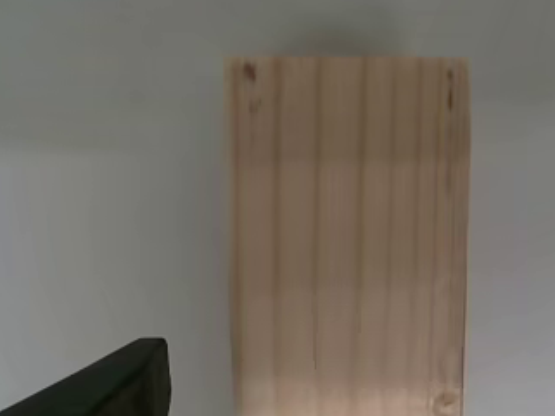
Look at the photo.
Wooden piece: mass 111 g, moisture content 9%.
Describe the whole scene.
A light brown piece of wood with straight grain lines and a few dark knots lies on a plain grey-white surface. A dark object, probably part of the gripper, pokes in at the lower left corner. The view is slightly blurry, and the top of the picture is a little shaded.
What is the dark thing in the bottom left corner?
Probably part of the gripper
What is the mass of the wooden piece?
The wooden piece has a mass of 111 g.
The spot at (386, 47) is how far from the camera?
Approx. 159 mm
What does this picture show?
It shows a piece of wood with visible grain on a pale surface, with a dark object at the edge of the view.
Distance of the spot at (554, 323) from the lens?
Approx. 168 mm
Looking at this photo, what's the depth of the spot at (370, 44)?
Approx. 159 mm
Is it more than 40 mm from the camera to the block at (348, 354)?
Yes
